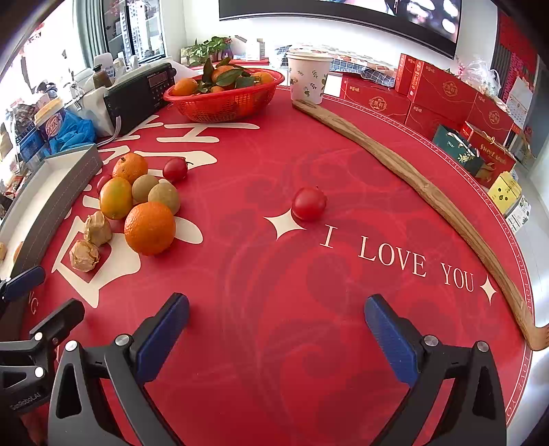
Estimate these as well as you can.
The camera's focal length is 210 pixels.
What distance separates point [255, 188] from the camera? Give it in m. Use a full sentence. The z-distance from the camera to point [255, 188] is 0.167 m.
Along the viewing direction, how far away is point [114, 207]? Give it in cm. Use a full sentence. The camera is separated from point [114, 207] by 13.1 cm.
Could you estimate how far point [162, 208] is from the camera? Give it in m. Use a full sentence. The camera sees point [162, 208] at a depth of 0.118 m.
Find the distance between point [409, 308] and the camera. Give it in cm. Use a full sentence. Point [409, 308] is at a depth of 10.9 cm.
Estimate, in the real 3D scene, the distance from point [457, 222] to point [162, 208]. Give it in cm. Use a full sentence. Measured in 3D, the distance from point [457, 222] to point [162, 208] is 23.7 cm.
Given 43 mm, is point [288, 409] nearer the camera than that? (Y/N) N
